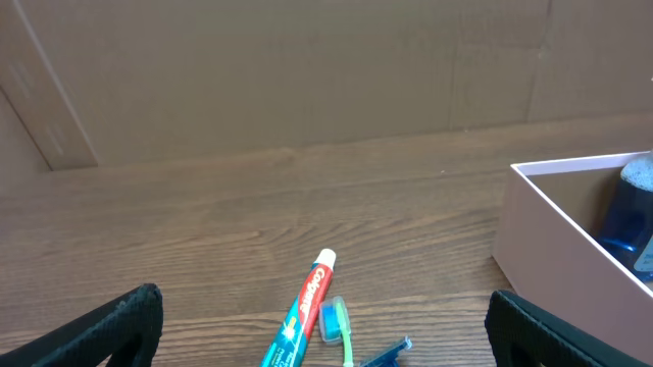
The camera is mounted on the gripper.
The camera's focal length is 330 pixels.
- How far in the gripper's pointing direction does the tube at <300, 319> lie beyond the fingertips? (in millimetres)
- 122mm.
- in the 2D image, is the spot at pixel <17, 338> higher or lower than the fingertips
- Lower.
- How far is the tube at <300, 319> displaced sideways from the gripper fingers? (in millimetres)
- 22mm left.
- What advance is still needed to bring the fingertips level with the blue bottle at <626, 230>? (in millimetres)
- 155mm.
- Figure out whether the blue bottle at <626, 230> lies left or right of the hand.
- Right.
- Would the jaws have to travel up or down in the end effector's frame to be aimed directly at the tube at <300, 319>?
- Down.
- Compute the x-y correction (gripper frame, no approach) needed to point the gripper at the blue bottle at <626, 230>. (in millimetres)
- 246mm right; 80mm down.
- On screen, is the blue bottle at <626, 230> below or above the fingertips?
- Above.
